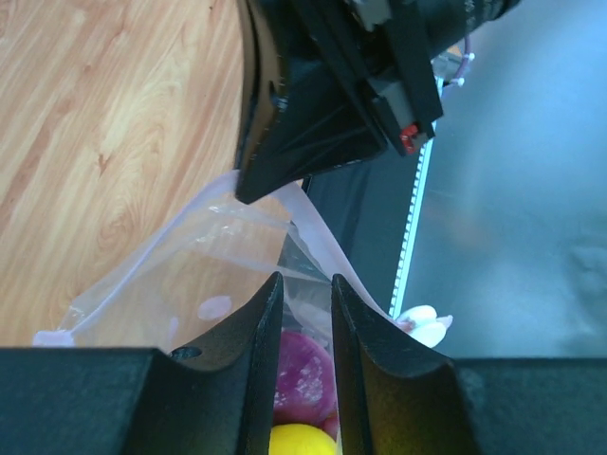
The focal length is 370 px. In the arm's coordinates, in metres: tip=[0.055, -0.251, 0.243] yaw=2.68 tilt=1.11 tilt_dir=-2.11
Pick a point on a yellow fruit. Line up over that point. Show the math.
Yellow fruit: pixel (289, 440)
Going straight down, the gripper lands at: (272, 305)
Gap right in the picture ≈ 0.009 m
Gap up in the picture ≈ -0.097 m
Picture right, in the arm's axes = (cos(yaw), sin(yaw)) = (cos(2.68), sin(2.68)) = (-0.895, 0.445)
Picture up, in the arm's axes = (-sin(yaw), cos(yaw)) = (-0.445, -0.895)
Move = gap right × picture right + gap up × picture up = 0.009 × (-0.895, 0.445) + (-0.097) × (-0.445, -0.895) = (0.035, 0.091) m
Target = tip + move = (0.055, -0.251) + (0.035, 0.091) = (0.090, -0.160) m
Distance to move = √(0.035² + 0.091²) = 0.097 m
Lined up to begin with (within 0.02 m)? 0.097 ≥ 0.02, so no
